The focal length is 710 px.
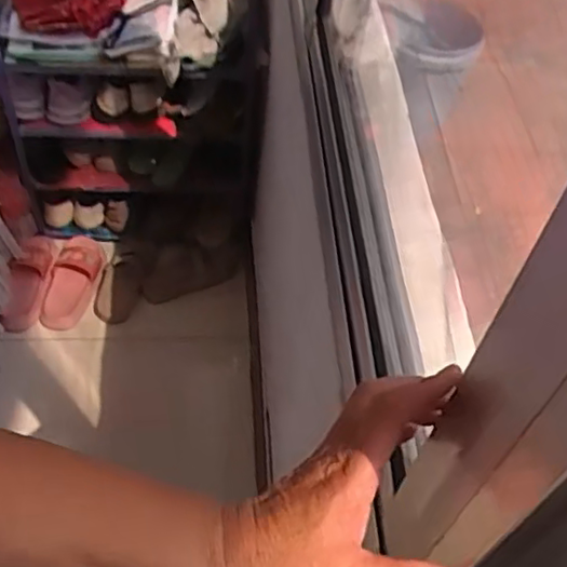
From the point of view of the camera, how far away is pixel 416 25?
53.43 inches

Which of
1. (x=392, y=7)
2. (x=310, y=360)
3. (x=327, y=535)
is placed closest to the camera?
(x=327, y=535)

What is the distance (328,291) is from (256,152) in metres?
0.361

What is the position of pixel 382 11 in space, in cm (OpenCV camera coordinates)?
(18.4, -50.4, 134.6)

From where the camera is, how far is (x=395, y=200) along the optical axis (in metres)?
1.441

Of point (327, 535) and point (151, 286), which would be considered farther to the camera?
point (151, 286)

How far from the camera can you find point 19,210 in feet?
5.061

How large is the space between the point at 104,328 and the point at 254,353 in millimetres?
320

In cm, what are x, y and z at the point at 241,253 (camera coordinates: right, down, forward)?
(-9.2, -6.6, 156.1)

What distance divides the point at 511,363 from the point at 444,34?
48.37 inches

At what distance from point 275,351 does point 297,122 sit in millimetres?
570

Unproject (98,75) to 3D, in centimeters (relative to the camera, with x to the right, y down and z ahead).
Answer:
(-36.2, -40.8, 139.8)

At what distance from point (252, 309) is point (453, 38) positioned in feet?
2.242

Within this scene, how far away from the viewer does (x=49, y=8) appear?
136.8 centimetres

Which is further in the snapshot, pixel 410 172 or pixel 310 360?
pixel 310 360

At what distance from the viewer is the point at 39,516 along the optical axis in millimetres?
366

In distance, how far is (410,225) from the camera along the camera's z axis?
1.483 meters

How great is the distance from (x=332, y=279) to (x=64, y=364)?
0.610m

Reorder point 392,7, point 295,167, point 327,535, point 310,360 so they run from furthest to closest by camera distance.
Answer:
point 310,360 → point 295,167 → point 392,7 → point 327,535

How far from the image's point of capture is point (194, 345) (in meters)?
1.504

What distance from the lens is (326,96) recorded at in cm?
112.5

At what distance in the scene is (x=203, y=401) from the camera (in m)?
1.548

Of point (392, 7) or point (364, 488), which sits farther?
point (392, 7)
